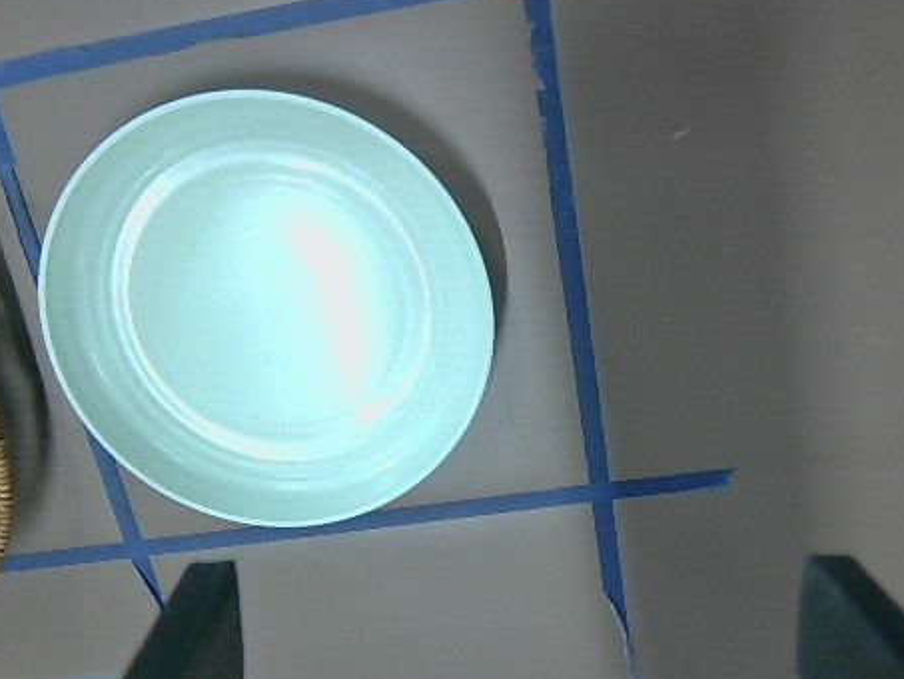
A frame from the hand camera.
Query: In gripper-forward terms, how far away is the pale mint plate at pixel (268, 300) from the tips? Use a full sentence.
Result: Projected onto the approach axis, the distance from the fingertips to the pale mint plate at pixel (268, 300) comes to 26.1 centimetres.
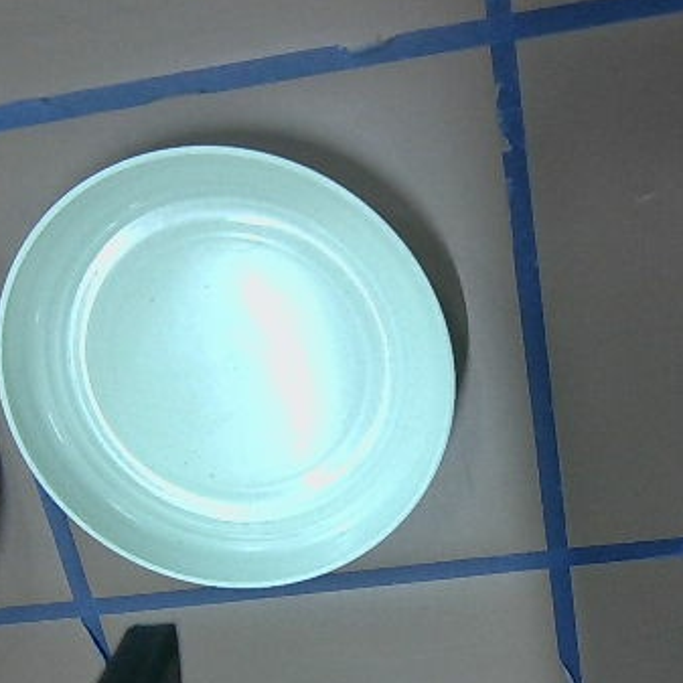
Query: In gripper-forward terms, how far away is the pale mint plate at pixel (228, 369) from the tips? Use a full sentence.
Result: Projected onto the approach axis, the distance from the fingertips to the pale mint plate at pixel (228, 369) comes to 26.4 centimetres.
